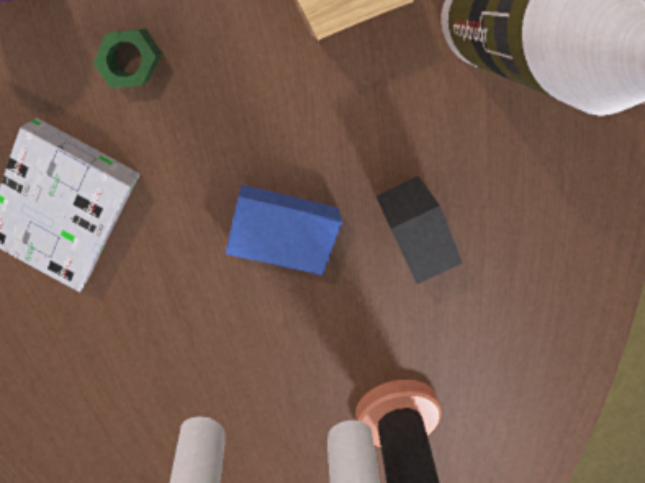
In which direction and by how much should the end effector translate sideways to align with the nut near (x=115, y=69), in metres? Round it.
0.11 metres to the left.

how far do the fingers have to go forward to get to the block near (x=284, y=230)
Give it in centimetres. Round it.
21 centimetres.

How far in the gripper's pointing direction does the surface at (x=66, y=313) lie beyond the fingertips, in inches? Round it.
9 inches.

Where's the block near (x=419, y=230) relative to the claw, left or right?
Right.

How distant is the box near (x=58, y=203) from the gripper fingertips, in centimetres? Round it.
27 centimetres.

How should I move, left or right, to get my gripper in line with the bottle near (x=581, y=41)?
Right.

